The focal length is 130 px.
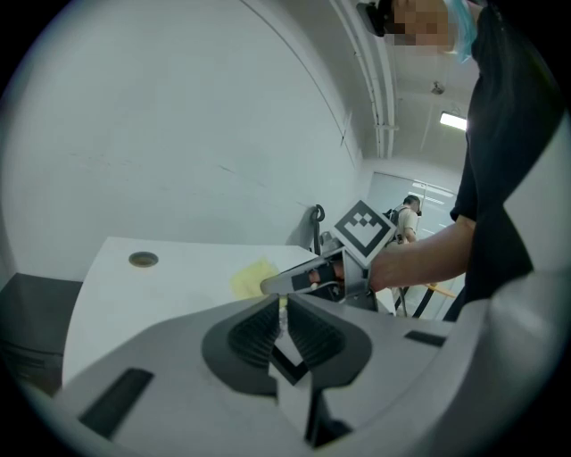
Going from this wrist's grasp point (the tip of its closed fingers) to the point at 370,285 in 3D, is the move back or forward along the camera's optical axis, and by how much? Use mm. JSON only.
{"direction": "forward", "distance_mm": 43}

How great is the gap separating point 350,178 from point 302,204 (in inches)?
54.35

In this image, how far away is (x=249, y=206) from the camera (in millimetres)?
798

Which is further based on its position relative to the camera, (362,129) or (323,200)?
(362,129)

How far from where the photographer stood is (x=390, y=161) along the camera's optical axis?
2100mm

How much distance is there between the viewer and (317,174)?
4.156 feet

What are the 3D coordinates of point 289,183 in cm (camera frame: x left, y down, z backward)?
(-3.1, -34.4, -100.9)

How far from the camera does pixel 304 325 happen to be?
3.22 inches

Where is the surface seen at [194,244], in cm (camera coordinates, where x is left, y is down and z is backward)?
(29.1, 5.2, -38.0)

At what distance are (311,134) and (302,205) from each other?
64.7 centimetres

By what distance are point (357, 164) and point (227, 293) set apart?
2.728 metres

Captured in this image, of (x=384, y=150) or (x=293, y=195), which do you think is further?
(x=384, y=150)

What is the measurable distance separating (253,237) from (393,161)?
296.2cm

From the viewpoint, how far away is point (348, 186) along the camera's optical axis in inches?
81.10

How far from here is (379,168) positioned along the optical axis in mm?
2210

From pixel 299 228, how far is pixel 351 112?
191.6 cm

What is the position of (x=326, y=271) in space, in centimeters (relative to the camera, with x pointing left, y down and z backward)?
(-5.2, 5.5, -16.0)

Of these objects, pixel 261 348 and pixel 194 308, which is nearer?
pixel 261 348

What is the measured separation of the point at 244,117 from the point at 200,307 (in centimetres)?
82.4

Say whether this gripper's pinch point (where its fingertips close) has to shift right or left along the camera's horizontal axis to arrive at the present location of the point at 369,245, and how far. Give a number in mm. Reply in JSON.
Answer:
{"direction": "right", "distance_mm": 87}

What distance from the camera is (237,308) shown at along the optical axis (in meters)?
0.076

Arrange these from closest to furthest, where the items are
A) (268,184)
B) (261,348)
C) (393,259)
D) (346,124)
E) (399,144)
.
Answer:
(261,348), (393,259), (268,184), (346,124), (399,144)

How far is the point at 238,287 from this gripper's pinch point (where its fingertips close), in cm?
10.9

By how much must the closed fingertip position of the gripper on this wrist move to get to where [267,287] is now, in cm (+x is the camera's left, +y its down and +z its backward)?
(3.3, 2.9, -6.5)

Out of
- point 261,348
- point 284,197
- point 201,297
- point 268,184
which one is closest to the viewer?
point 261,348

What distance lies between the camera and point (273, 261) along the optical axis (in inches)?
18.82

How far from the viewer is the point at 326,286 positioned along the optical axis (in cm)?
18.1
